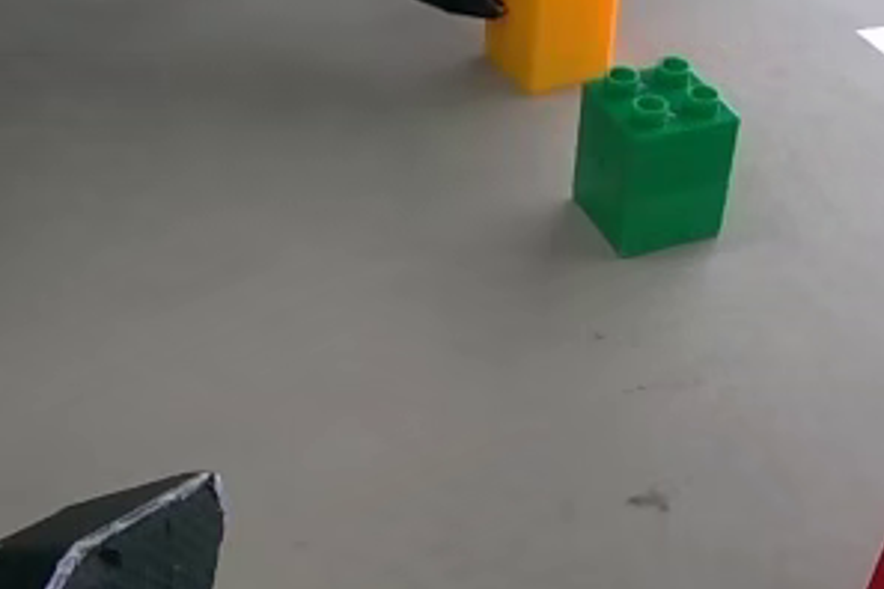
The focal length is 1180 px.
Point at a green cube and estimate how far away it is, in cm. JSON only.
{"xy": [653, 129], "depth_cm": 28.6}
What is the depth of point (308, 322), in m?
0.279
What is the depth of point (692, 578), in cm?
23.2
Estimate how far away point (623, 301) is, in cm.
29.4
